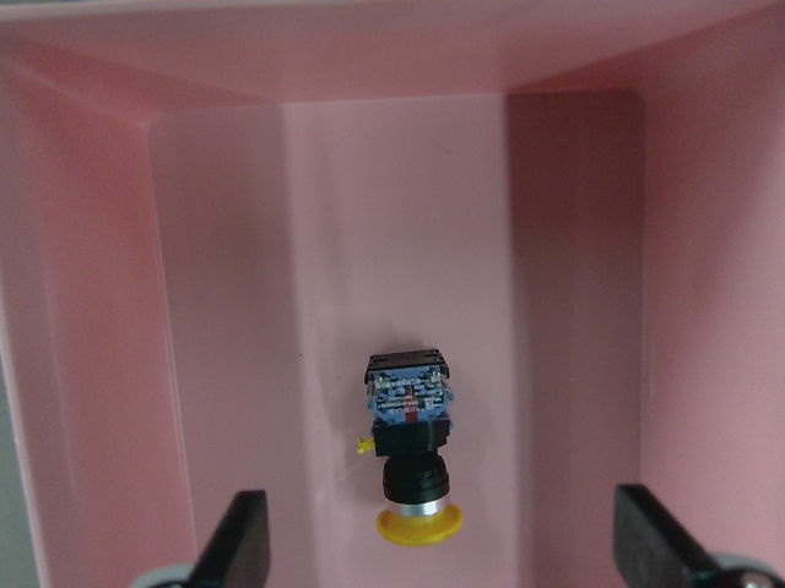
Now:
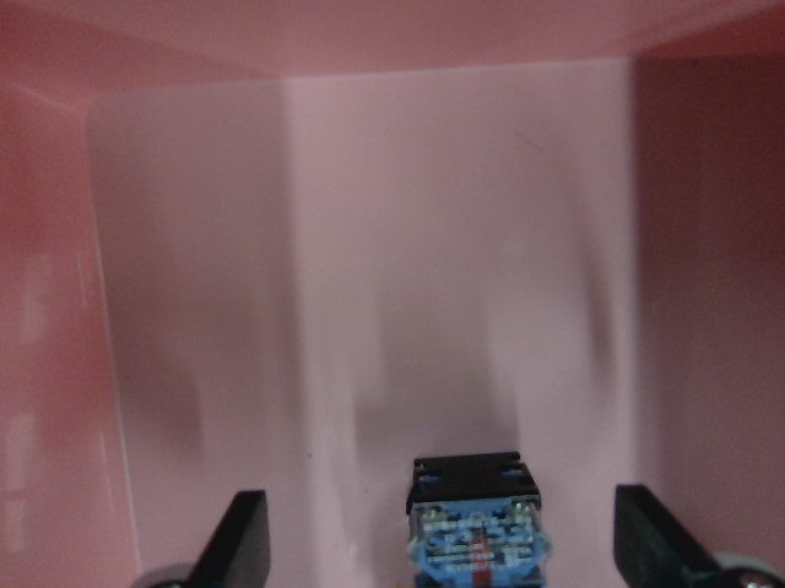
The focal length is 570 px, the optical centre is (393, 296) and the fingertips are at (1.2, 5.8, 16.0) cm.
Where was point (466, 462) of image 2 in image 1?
[403, 353]
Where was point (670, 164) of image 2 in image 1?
[529, 163]
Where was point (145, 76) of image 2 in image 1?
[192, 103]
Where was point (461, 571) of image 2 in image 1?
[399, 413]
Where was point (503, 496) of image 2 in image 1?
[424, 365]
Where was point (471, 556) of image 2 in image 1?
[404, 403]
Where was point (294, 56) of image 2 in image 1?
[290, 90]
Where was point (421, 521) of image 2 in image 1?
[373, 384]
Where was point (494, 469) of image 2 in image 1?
[420, 355]
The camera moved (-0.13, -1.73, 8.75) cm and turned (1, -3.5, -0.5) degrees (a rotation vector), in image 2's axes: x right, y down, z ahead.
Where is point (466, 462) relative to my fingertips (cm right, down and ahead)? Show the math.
In image 1: (403, 353)
Lens distortion: small
Without the rotation = (403, 353) rotated by (-1, 3.5, 0.5) degrees = (437, 363)
Disparity in y = 363 - 462 = -99 px
Pixels from centre = 363 - 296 = 67 px
Depth = (focal length * move down - pixels from centre * move ahead) / disparity = (570 * (-1.73) - 67 * 8.75) / (-99) = (-986.1 - 586.25) / (-99) = -1572.35 / (-99) = 15.9 cm
Right of the camera = (x - centre x) * depth / focal length = (466 - 393) * 15.9 / 570 = 2.0 cm
Down from the camera = (y - centre y) * depth / focal length = (462 - 296) * 15.9 / 570 = 4.6 cm
Offset = (right, down, depth) - fingertips = (2.0, 4.6, 15.9) - (1.2, 5.8, 16.0) = (0.8, -1.2, -0.1) cm
Between the fingers? maybe
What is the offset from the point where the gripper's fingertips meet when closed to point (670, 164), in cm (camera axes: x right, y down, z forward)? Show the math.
In image 1: (529, 163)
Lens distortion: small
Without the rotation = (529, 163) rotated by (-1, 3.5, 0.5) degrees = (567, 173)
Disparity in x = 567 - 670 = -103 px
Pixels from centre = 567 - 393 = 174 px
Depth = (focal length * move right - pixels from centre * move ahead) / disparity = (570 * (-0.13) - 174 * 8.75) / (-103) = (-74.1 - 1522.5) / (-103) = -1596.6 / (-103) = 15.5 cm
Right of the camera = (x - centre x) * depth / focal length = (670 - 393) * 15.5 / 570 = 7.5 cm
Down from the camera = (y - centre y) * depth / focal length = (164 - 296) * 15.5 / 570 = -3.6 cm
Offset = (right, down, depth) - fingertips = (7.5, -3.6, 15.5) - (1.2, 5.8, 16.0) = (6.3, -9.4, -0.5) cm
Between the fingers? no
